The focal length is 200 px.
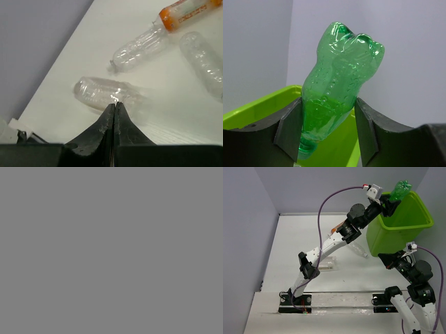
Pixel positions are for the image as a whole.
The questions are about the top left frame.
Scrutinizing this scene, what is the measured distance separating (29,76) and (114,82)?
49.4 cm

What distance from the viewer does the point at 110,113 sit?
0.386 feet

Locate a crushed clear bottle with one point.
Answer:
(105, 92)

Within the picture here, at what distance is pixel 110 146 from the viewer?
0.076m

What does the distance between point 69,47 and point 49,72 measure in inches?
5.51

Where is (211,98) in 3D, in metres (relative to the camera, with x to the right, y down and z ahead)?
(0.221, 0.033, 0.432)

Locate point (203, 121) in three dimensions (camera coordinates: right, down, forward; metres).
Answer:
(0.196, 0.081, 0.418)

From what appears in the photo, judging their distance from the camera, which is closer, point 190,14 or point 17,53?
point 190,14

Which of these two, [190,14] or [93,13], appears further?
[93,13]

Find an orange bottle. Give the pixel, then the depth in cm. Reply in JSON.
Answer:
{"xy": [192, 5], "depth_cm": 54.2}

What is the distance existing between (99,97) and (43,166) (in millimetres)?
507

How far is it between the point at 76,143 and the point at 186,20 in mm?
583

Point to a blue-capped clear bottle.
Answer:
(208,67)

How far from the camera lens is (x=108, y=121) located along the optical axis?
4.14 inches

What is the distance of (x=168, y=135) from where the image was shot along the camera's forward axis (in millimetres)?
448

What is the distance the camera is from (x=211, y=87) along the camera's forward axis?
404 mm

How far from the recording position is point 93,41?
31.87 inches

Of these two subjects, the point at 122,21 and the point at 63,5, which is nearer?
the point at 122,21

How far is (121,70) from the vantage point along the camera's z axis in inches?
25.06

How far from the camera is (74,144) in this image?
77 mm
